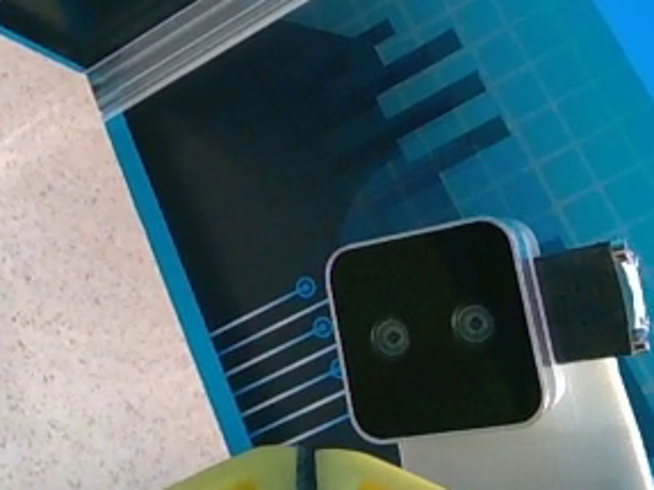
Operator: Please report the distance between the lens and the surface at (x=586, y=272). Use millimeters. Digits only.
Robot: 182
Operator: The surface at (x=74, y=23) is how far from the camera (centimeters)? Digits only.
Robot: 73.5
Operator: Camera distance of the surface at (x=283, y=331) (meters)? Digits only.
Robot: 0.765
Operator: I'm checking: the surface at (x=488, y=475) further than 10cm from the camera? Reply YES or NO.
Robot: YES
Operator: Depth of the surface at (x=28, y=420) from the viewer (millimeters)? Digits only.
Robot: 492
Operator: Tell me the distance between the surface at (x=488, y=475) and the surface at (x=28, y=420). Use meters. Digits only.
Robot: 0.367
